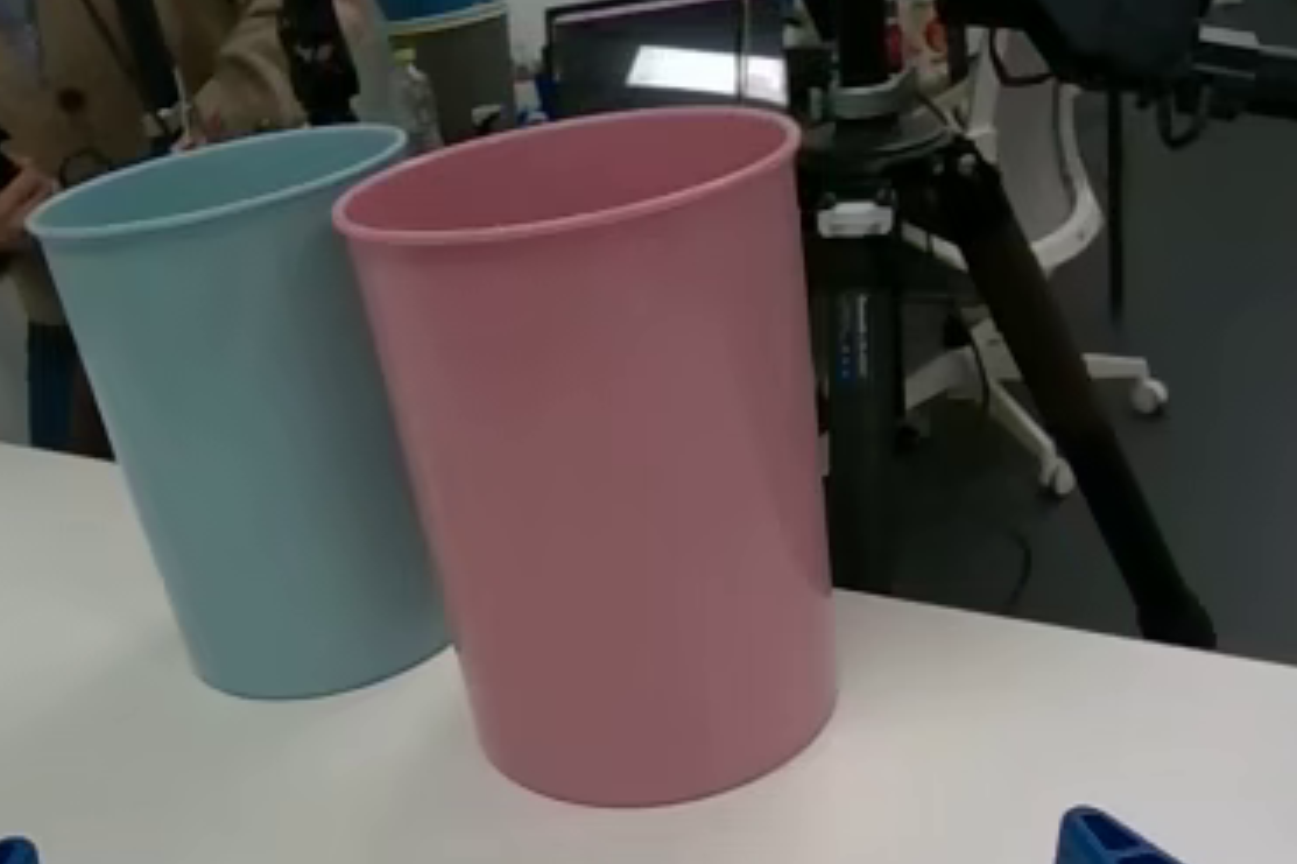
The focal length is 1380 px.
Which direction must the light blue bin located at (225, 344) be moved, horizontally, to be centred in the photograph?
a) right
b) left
a) right
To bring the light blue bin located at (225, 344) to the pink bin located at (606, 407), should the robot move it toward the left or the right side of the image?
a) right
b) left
a) right
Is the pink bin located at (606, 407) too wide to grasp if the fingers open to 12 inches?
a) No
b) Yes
a) No
